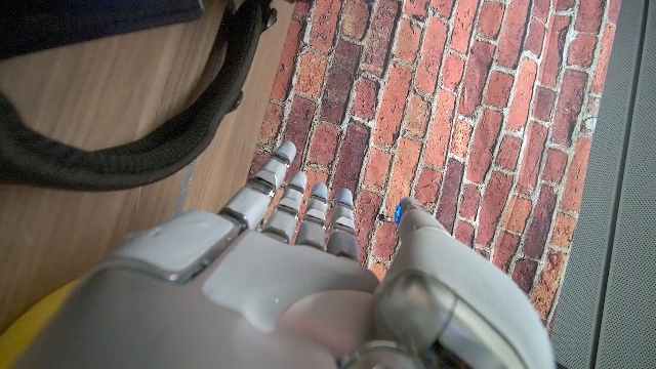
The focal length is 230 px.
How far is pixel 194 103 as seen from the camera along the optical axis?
0.204 m

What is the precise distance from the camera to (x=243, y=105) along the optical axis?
36.3 centimetres

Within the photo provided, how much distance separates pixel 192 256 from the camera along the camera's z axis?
0.063m

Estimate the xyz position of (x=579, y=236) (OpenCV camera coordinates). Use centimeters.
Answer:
(68.3, 11.2, 62.9)

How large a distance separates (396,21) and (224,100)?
0.545m

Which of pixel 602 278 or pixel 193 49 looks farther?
pixel 602 278

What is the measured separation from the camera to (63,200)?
12.4 cm

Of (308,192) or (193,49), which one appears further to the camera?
(308,192)

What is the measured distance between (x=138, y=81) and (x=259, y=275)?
0.162 m

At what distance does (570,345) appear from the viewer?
2.125 ft

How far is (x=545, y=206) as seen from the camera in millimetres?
622

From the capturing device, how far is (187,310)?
0.051 metres

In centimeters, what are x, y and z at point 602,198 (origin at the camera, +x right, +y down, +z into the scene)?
(74.3, 1.5, 62.8)

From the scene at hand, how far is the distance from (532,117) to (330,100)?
21.68 inches

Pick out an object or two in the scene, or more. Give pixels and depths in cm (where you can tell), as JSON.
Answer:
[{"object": "yellow ball", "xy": [26, 323]}, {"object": "backpack strap", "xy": [124, 154], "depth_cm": 14.4}]

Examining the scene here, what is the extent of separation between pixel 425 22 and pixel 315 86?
0.322 m

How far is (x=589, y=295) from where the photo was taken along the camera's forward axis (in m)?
0.643

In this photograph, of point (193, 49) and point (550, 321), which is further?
point (550, 321)
